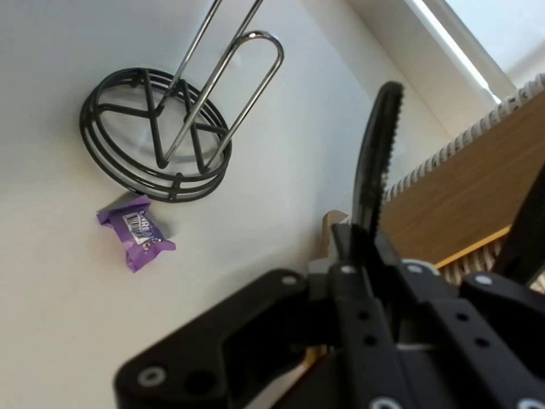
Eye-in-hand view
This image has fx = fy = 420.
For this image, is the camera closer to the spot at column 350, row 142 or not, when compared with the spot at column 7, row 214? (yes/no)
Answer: no
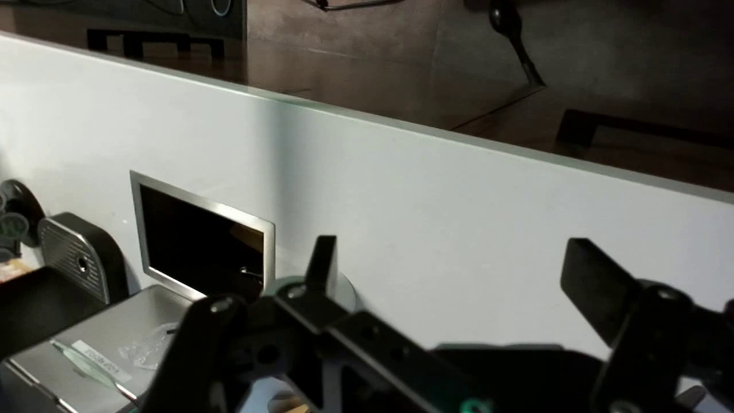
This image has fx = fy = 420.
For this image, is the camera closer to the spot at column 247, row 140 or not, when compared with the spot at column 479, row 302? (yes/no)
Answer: no
